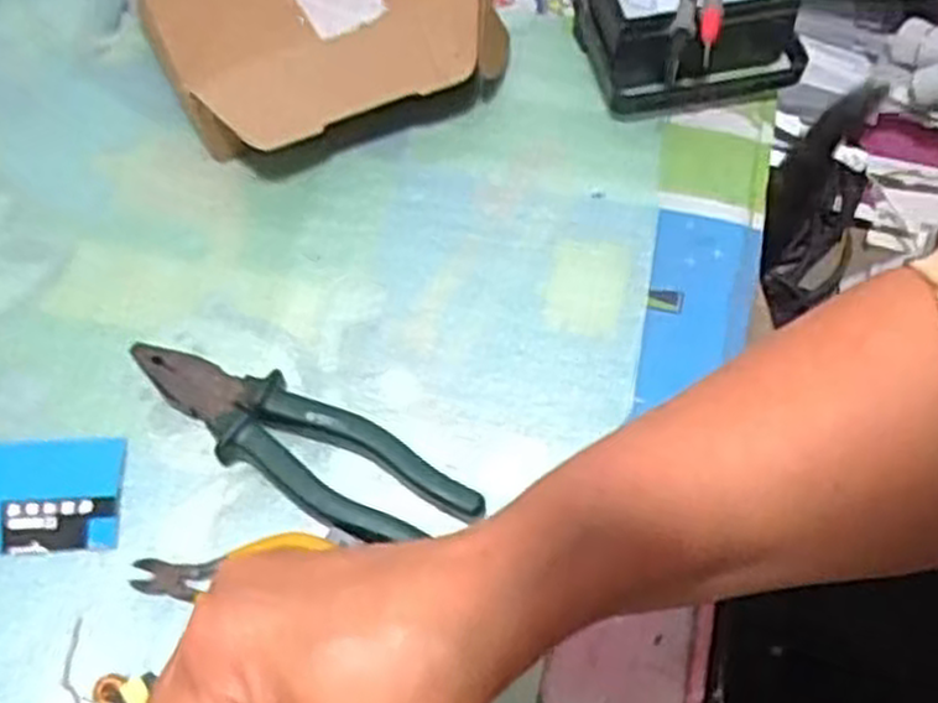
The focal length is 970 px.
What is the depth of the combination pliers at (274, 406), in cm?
48.8
